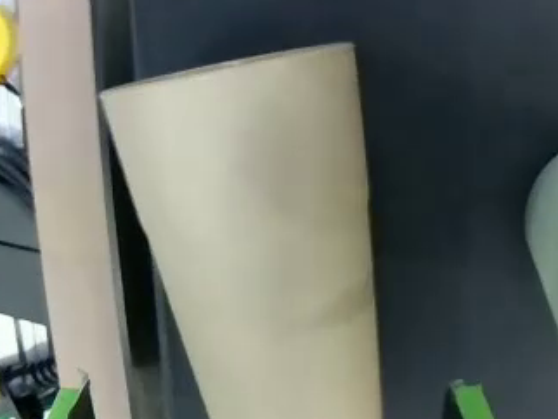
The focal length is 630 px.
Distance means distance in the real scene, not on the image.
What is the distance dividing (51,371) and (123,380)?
0.17 metres

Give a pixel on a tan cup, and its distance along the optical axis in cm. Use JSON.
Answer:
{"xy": [262, 283], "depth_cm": 18.8}

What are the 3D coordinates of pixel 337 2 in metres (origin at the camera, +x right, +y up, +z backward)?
(0.023, 0.082, -0.238)

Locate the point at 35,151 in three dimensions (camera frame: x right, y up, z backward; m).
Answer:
(-0.112, 0.027, -0.274)

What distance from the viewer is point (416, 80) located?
240 mm

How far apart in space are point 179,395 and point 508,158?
7.23 inches

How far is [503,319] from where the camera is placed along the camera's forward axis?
0.25 metres

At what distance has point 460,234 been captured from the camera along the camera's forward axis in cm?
25.0

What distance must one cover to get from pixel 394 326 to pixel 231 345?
3.62 inches

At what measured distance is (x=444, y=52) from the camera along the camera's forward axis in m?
0.24

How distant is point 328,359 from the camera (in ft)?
0.66

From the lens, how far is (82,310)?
288mm

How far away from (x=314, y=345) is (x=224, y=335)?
0.03m

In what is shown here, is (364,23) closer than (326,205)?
No

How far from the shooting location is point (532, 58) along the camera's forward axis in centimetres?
22.9

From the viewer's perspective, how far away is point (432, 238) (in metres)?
0.25

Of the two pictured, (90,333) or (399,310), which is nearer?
(399,310)

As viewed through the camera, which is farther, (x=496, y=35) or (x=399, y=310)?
(x=399, y=310)
